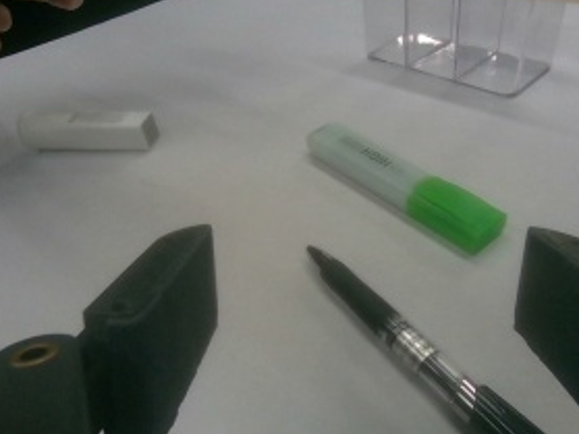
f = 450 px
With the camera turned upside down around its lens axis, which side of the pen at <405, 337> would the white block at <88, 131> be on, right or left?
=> Right
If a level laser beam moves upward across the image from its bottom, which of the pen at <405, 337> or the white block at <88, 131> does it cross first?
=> The pen
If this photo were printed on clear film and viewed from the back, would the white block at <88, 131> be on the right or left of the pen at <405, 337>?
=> Right
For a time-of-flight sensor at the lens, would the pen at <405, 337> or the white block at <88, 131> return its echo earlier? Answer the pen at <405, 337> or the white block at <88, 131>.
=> The pen
